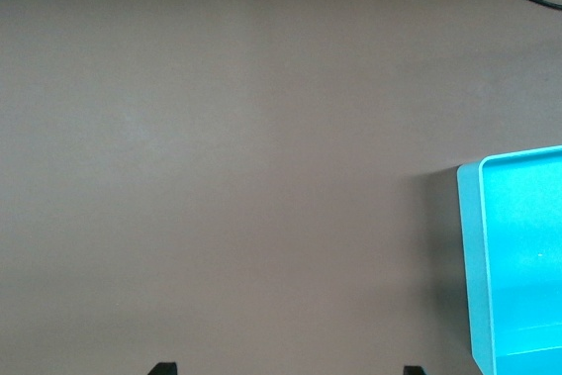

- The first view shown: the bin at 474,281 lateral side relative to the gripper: Right.
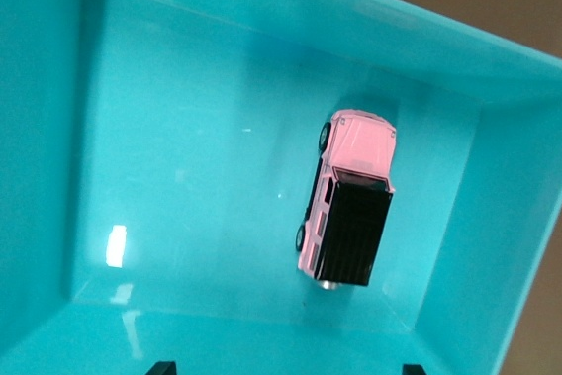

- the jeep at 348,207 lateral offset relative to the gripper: 3.3 centimetres right.
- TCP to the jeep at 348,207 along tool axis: 11.1 centimetres.
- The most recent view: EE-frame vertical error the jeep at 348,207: 6.5 centimetres up.
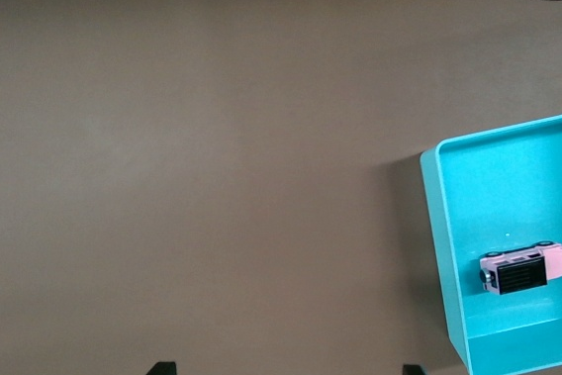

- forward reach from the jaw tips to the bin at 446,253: 35.2 centimetres.
